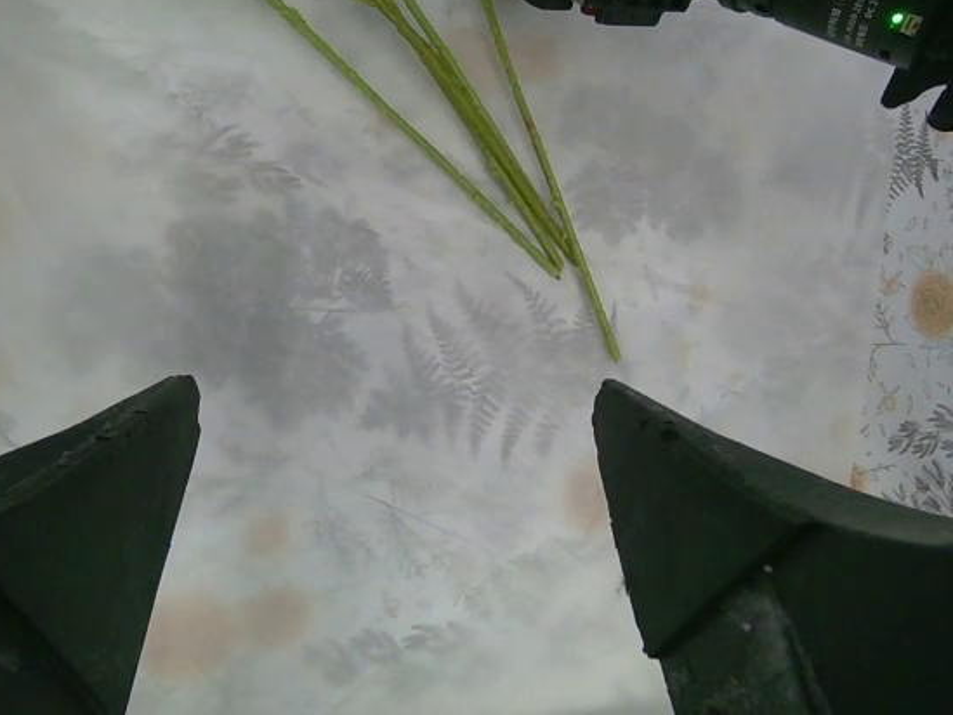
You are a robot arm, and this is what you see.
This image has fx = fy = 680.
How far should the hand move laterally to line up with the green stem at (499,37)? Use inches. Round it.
right 2 in
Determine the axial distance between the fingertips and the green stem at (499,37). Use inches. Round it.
around 10 in
